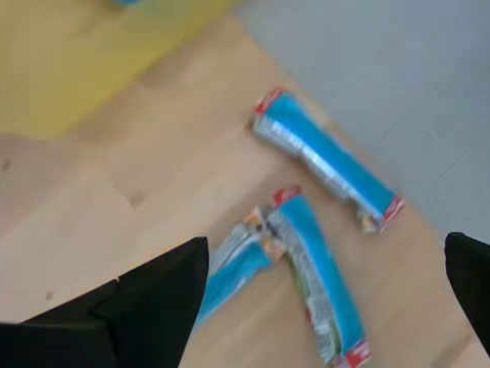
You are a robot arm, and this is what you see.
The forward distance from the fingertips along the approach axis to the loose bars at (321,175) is 0.126m.
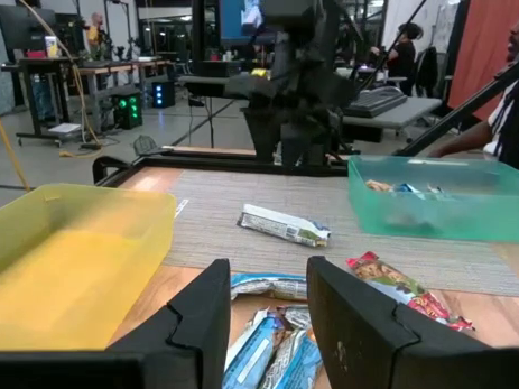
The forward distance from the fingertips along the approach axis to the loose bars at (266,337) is 0.146m.
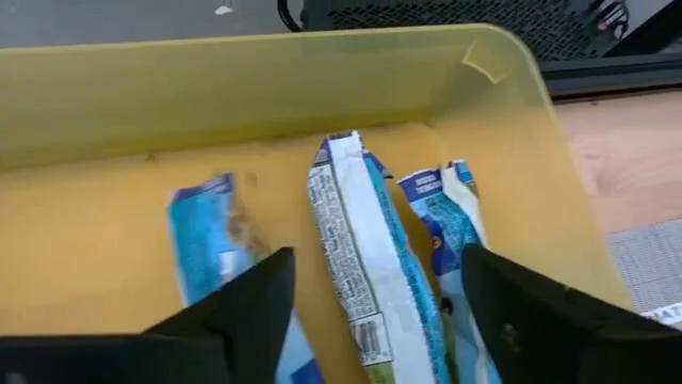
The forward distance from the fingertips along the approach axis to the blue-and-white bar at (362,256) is 0.026m.
